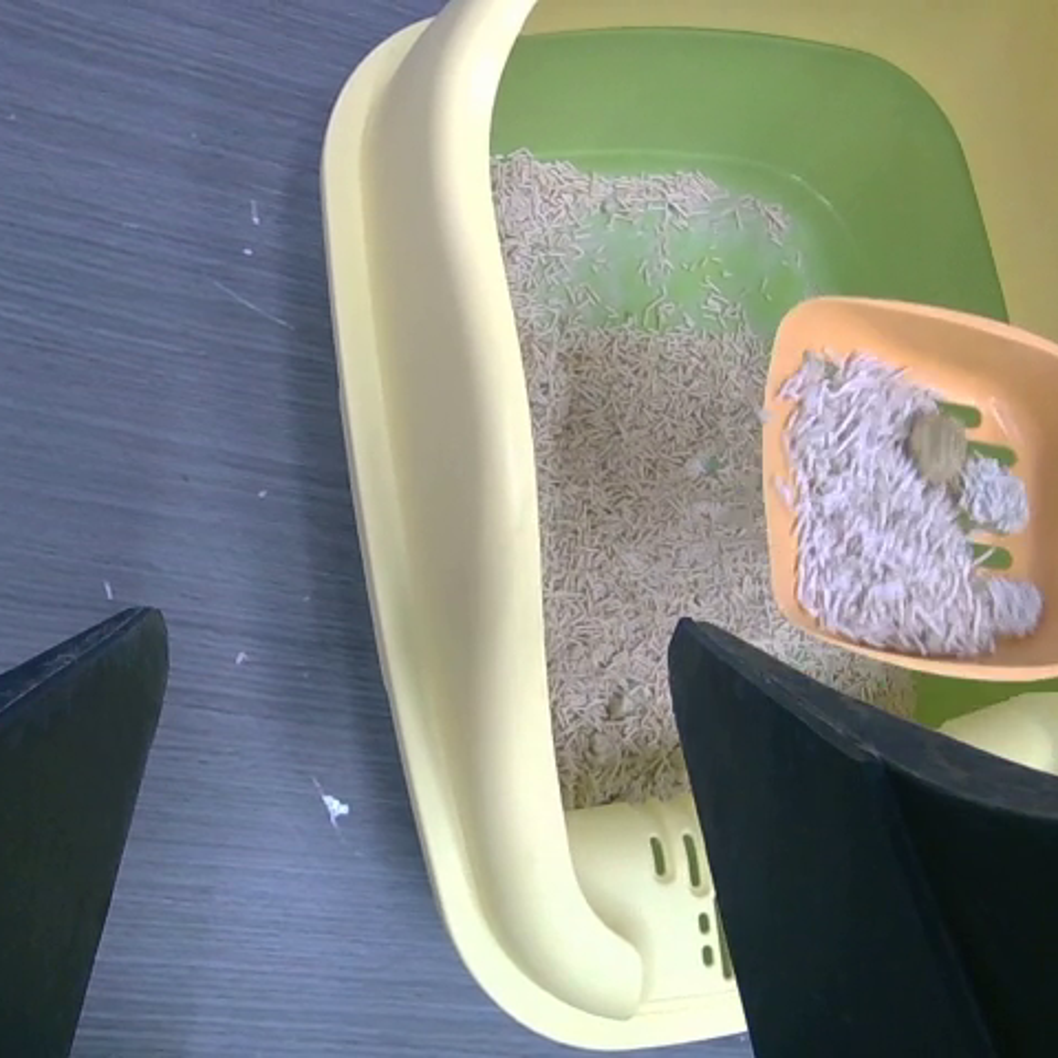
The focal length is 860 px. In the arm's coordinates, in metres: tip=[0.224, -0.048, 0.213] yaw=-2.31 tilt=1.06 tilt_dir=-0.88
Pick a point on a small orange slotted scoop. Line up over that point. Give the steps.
Small orange slotted scoop: pixel (1048, 413)
Spot straight below the gripper: (296, 651)
Offset right in the image ~ 0.187 m
Offset up in the image ~ 0.065 m
Image right, in the arm's axes = (cos(yaw), sin(yaw)) = (cos(-2.31), sin(-2.31)) = (-0.674, -0.739)
Image up, in the arm's axes = (-sin(yaw), cos(yaw)) = (0.739, -0.674)
Move = offset right * image right + offset up * image up = 0.187 * (-0.674, -0.739) + 0.065 * (0.739, -0.674) = (-0.078, -0.182) m
Target = tip + move = (0.224, -0.048) + (-0.078, -0.182) = (0.146, -0.230) m
Distance to move = sqrt((-0.078)**2 + (-0.182)**2) = 0.198 m
Lined up already (within 0.02 m)? 0.198 >= 0.02, so no
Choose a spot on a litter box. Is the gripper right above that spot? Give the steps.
Litter box: pixel (924, 133)
Spot straight below the gripper: (296, 651)
Offset right in the image ~ 0.229 m
Offset up in the image ~ 0.203 m
Image right, in the arm's axes = (cos(yaw), sin(yaw)) = (cos(-2.31), sin(-2.31)) = (-0.674, -0.739)
Image up, in the arm's axes = (-sin(yaw), cos(yaw)) = (0.739, -0.674)
Move = offset right * image right + offset up * image up = 0.229 * (-0.674, -0.739) + 0.203 * (0.739, -0.674) = (-0.004, -0.306) m
Target = tip + move = (0.224, -0.048) + (-0.004, -0.306) = (0.220, -0.354) m
Distance to move = sqrt((-0.004)**2 + (-0.306)**2) = 0.306 m
Lined up (within 0.02 m)? 0.306 >= 0.02, so no
